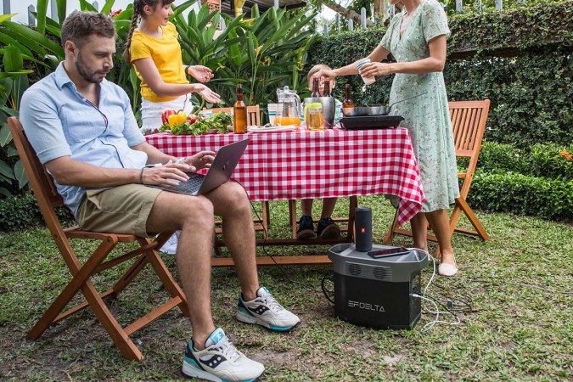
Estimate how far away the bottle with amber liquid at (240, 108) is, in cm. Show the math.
Endpoints: (239, 84), (240, 133)
Real size ≈ 27.7 cm
Apparent size = √((240 - 239)² + (133 - 84)²) = 49 px
Focal length ≈ 540 px
Depth = focal length · real size / apparent size = 540 · 27.7 / 49 = 305.3 cm
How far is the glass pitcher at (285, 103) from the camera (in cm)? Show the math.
Endpoints: (287, 85), (284, 126)
Real size ≈ 23.9 cm
Apparent size = √((287 - 284)² + (126 - 85)²) = 41 px
Depth = focal length · real size / apparent size = 540 · 23.9 / 41 = 314.8 cm
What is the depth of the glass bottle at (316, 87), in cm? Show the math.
Endpoints: (315, 77), (315, 97)
Real size ≈ 12.5 cm
Apparent size = 97 - 77 = 20 px
Depth = focal length · real size / apparent size = 540 · 12.5 / 20 = 337.5 cm
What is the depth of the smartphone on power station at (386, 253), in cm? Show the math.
Endpoints: (369, 255), (409, 249)
Real size ≈ 19.3 cm
Apparent size = √((409 - 369)² + (255 - 249)²) = 40 px
Depth = focal length · real size / apparent size = 540 · 19.3 / 40 = 260.6 cm
